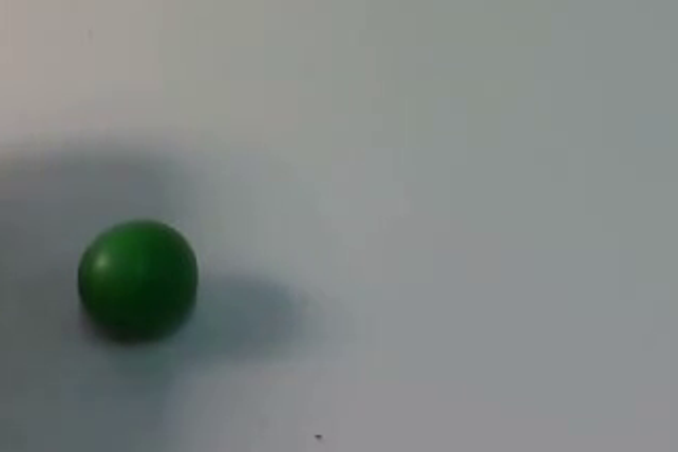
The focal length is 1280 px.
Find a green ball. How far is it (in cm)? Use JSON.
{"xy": [140, 271], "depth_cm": 46.6}
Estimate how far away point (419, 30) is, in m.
0.611
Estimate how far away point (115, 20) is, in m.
0.623
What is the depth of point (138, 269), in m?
0.466
